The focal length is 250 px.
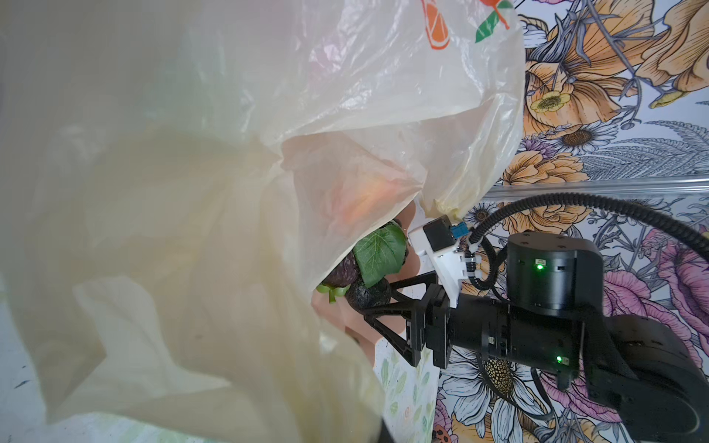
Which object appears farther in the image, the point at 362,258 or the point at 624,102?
the point at 624,102

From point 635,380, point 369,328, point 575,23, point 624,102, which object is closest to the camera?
point 635,380

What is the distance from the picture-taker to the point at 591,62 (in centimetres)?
46.5

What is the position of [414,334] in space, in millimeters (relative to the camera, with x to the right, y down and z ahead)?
(73, 119, 262)

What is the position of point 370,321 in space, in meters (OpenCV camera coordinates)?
(0.031, 0.126, 0.311)

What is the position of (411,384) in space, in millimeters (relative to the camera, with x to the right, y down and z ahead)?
(149, 364, 567)

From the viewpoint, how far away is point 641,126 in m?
0.55

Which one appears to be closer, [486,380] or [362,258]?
[362,258]

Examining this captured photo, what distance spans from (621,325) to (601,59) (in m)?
0.48

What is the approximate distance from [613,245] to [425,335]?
762 millimetres

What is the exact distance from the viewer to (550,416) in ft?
2.01

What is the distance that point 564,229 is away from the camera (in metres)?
0.75

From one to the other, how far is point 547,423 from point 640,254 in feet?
1.52

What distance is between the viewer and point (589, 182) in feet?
2.42

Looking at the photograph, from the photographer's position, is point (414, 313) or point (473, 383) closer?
point (414, 313)

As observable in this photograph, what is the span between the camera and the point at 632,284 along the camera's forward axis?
62.8 centimetres

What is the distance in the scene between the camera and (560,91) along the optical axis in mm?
526

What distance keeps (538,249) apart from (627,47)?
489mm

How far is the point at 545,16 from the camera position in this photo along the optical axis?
1.382 feet

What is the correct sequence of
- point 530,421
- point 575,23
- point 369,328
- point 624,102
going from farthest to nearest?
point 530,421 → point 624,102 → point 575,23 → point 369,328

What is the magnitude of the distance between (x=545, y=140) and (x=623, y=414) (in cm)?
63.8

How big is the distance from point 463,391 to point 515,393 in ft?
0.44

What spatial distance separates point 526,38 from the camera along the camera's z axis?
0.46m
